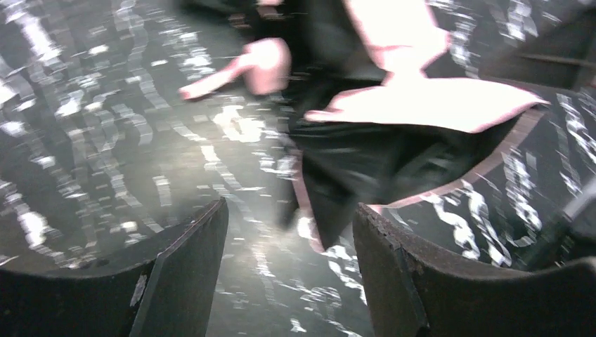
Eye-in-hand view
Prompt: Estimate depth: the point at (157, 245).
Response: 9.1 centimetres

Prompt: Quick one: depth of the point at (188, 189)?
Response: 27.4 centimetres

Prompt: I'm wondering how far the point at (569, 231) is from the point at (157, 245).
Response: 54.3 centimetres

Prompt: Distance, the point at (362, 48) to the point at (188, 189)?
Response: 18.7 centimetres

